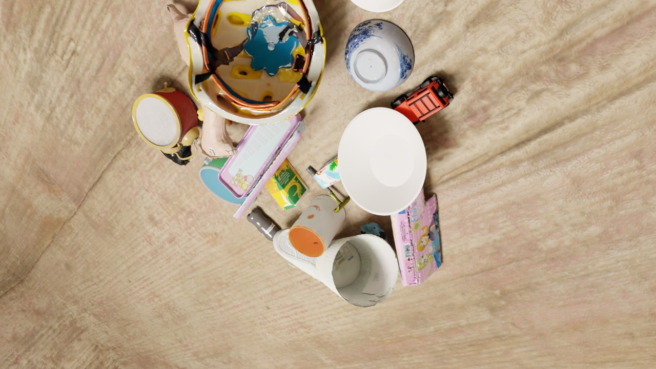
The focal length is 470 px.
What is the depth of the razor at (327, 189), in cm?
94.0
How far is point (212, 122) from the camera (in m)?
0.830
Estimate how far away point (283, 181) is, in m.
0.938
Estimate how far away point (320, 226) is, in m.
0.917
